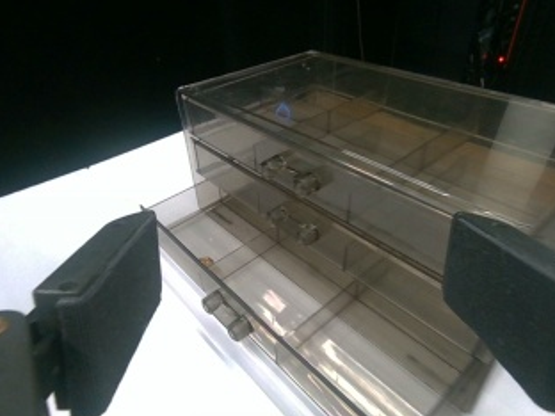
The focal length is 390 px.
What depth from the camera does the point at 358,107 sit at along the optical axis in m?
0.303

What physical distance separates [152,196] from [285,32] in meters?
1.031

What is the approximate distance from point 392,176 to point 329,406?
11.0 centimetres

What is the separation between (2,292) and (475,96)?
1.128 ft

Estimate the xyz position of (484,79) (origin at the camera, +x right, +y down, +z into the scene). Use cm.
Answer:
(95.7, -59.7, 183.1)

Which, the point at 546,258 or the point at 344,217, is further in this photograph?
the point at 344,217

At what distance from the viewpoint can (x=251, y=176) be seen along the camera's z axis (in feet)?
0.800

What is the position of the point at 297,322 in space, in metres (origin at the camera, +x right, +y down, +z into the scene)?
(0.012, 0.068, 0.230)

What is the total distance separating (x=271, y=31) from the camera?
117.7 centimetres

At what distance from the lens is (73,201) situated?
13.68 inches

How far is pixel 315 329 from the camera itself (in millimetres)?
225

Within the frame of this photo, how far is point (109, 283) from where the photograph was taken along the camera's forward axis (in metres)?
0.066

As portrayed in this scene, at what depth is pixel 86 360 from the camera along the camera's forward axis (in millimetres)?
62

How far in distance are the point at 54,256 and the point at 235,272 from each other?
14.6 cm

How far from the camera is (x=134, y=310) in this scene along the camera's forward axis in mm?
78

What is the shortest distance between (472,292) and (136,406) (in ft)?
0.582

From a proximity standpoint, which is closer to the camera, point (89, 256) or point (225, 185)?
point (89, 256)

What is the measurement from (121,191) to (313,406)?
10.33 inches

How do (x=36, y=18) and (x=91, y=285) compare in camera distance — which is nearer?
(x=91, y=285)

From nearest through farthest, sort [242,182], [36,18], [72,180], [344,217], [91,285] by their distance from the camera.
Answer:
[91,285], [344,217], [242,182], [72,180], [36,18]

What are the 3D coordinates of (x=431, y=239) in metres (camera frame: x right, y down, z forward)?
(0.064, 0.013, 0.165)

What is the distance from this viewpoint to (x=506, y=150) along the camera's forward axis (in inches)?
9.23

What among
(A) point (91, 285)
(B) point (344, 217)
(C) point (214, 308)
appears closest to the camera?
(A) point (91, 285)
